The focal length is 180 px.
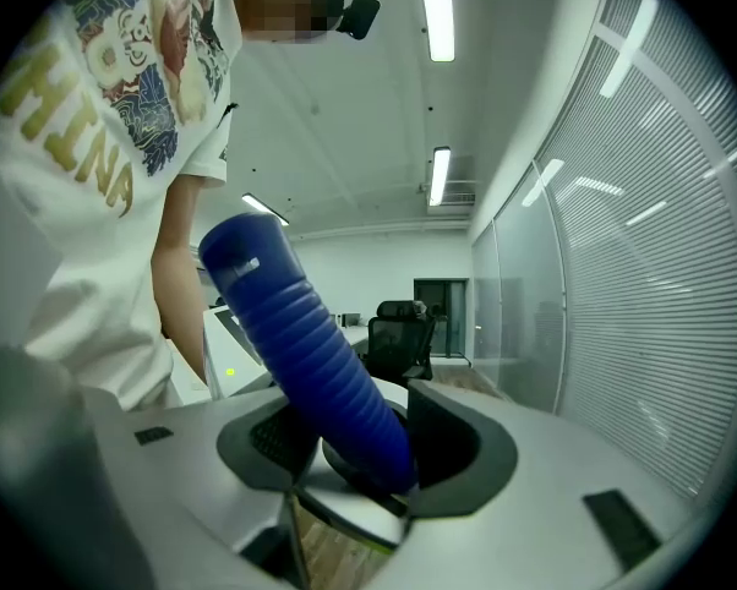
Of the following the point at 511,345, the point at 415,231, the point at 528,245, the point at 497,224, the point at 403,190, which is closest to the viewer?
the point at 528,245

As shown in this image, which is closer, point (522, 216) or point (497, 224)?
point (522, 216)

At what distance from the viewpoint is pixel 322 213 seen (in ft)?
13.991

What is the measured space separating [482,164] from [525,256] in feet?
6.826

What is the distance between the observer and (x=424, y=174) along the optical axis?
9.847 feet

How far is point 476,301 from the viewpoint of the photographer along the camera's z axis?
138.36 inches

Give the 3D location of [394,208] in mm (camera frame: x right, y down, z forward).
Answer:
(633, -2050, 4097)

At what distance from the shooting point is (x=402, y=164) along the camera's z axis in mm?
2823

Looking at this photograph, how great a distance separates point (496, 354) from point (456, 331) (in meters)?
1.725

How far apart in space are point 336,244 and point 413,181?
7.936 ft

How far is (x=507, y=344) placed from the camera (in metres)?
2.056

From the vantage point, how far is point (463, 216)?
3.515 meters

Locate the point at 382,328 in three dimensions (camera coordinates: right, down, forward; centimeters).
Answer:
(12.7, 30.3, 163.5)

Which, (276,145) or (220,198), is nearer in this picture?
(276,145)

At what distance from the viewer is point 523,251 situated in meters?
1.703

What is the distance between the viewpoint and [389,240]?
4.281 meters

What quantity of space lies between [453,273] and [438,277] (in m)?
0.340

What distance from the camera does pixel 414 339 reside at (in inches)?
58.09

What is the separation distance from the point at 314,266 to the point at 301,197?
5.932 ft

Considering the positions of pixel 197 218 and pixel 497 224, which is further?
pixel 197 218

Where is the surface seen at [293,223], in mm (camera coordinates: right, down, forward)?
(-2094, -1995, 4687)

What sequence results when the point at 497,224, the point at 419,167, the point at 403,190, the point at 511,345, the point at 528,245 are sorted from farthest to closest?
the point at 403,190, the point at 419,167, the point at 497,224, the point at 511,345, the point at 528,245

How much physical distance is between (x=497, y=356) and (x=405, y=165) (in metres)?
3.473
